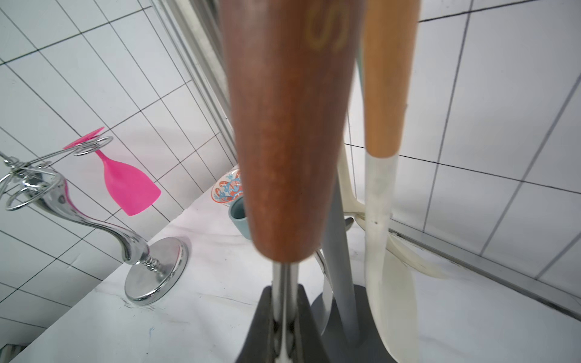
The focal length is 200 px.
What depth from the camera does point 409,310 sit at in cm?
28.4

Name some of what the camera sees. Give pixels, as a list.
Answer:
- pale wooden handle [388,94]
- pink glass [129,185]

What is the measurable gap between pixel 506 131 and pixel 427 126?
68mm

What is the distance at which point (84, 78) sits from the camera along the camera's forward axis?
448mm

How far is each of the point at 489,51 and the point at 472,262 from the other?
0.279 meters

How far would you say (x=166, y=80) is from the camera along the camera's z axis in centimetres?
55.4

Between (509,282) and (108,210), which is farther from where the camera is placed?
(108,210)

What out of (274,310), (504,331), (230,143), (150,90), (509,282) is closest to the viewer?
(274,310)

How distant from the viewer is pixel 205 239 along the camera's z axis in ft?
1.675

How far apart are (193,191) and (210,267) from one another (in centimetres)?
32.0

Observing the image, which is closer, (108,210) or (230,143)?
(108,210)

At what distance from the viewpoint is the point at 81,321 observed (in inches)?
18.02

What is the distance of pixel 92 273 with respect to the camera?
565 mm

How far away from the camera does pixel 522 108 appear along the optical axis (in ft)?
0.614

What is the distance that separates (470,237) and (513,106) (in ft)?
0.637

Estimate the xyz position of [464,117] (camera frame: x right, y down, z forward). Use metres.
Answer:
(0.200, -0.065, 0.221)

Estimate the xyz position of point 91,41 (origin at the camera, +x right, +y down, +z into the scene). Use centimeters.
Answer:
(-41.4, -28.4, 44.0)

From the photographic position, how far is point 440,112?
9.23 inches
